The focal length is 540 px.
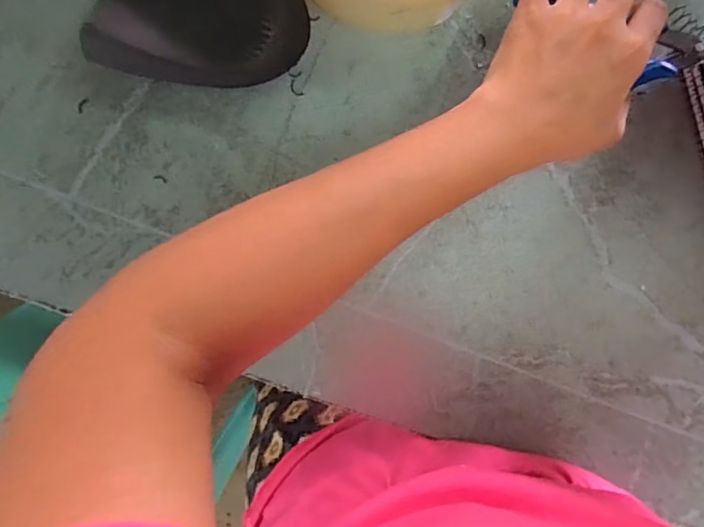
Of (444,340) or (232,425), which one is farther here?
(232,425)

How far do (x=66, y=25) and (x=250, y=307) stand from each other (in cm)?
22.5

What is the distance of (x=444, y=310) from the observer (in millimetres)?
356

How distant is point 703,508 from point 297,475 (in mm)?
302

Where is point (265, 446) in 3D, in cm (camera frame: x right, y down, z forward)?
(-7.2, 15.6, 48.1)

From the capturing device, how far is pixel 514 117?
25.7 cm

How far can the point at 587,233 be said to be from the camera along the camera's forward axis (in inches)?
14.03

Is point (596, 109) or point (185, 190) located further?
point (185, 190)

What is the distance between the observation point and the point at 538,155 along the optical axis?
265 mm

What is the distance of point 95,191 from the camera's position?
13.16 inches

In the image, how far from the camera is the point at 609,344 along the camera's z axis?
36.7 centimetres

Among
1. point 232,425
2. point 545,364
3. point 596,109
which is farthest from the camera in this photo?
point 232,425

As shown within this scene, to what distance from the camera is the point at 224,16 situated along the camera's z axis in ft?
1.00

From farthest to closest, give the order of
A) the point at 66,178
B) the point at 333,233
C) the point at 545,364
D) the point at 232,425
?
the point at 232,425 → the point at 545,364 → the point at 66,178 → the point at 333,233

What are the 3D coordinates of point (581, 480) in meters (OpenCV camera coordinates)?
(0.150, 0.141, 0.346)

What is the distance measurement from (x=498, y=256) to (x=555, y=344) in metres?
0.07

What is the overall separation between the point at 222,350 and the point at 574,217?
0.834 feet

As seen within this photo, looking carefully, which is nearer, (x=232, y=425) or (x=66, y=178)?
(x=66, y=178)

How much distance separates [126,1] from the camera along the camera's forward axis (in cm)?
29.3

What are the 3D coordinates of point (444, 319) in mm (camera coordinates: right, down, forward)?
(62, 37, 357)

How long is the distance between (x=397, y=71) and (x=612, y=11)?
0.13 m

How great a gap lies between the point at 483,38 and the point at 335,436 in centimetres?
31.0

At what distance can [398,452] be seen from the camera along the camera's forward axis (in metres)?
0.36
